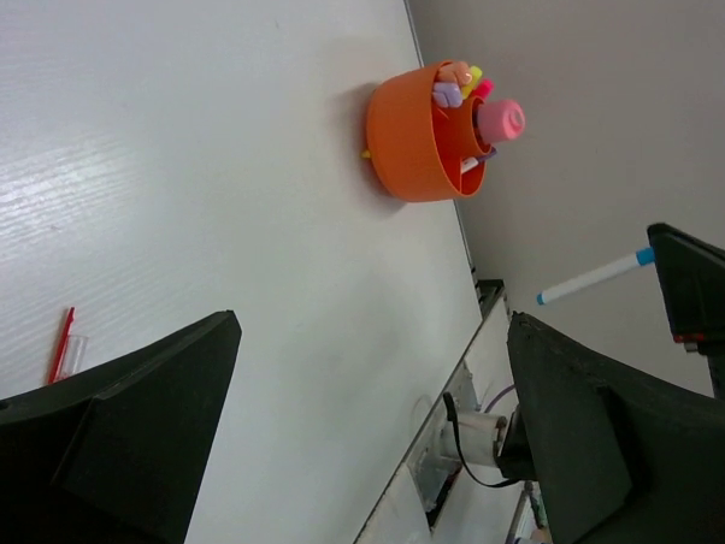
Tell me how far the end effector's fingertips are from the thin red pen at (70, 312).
approx. 0.209 metres
